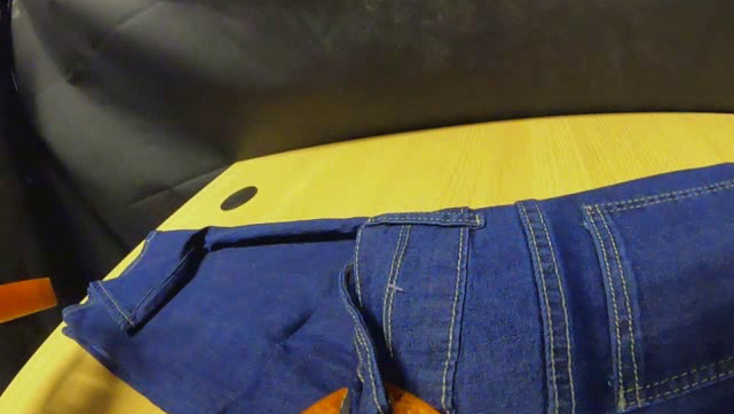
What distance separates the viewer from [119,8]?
30.1 cm

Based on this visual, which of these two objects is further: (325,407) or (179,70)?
(179,70)

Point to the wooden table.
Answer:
(504, 156)

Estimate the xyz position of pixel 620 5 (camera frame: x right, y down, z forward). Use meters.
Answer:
(0.262, -0.247, 0.259)

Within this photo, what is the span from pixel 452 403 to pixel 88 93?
536 millimetres

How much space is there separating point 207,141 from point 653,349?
1.727ft

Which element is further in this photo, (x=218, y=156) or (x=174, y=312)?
(x=218, y=156)

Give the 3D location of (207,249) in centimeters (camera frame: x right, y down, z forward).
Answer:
(-13.7, 4.0, 29.5)

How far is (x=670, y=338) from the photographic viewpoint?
10.5 cm

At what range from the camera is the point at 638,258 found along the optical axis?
14.3 centimetres

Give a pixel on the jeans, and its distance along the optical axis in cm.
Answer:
(504,317), 14.2 cm

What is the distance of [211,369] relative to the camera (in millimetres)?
177

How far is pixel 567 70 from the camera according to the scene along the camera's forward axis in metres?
0.337

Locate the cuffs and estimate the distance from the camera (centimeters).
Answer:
(120, 299), 24.9 centimeters

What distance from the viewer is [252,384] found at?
0.160 metres

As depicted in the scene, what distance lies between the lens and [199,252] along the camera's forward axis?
0.292m

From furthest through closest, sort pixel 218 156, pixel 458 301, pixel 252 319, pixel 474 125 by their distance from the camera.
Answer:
pixel 218 156, pixel 474 125, pixel 252 319, pixel 458 301

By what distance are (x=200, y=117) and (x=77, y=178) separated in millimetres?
246

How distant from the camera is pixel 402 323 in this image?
15.4 centimetres

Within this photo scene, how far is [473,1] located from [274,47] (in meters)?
0.227
